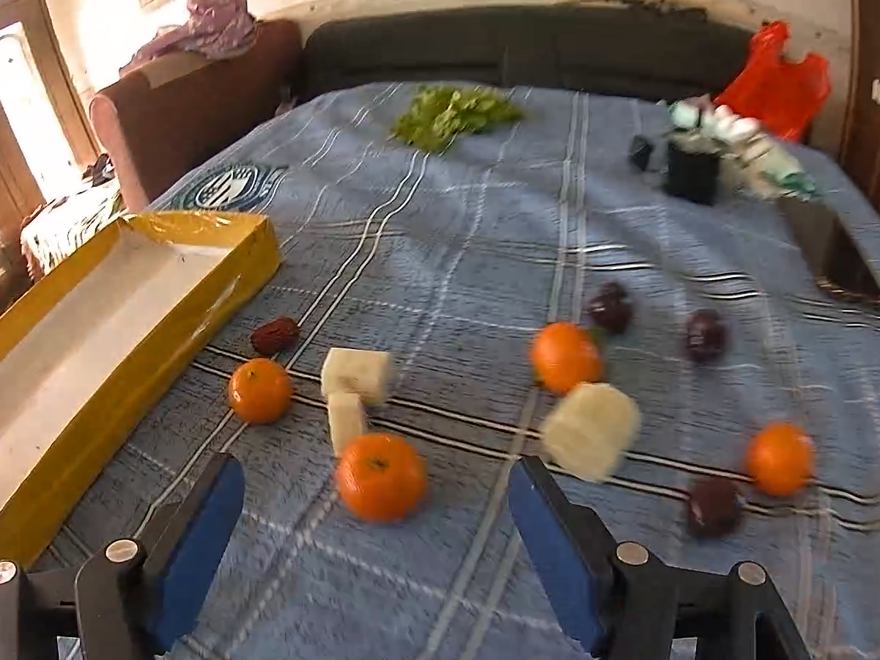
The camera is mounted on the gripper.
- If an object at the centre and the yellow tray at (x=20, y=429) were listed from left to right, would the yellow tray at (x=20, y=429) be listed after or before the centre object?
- before
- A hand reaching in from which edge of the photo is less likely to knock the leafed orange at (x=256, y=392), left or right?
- right
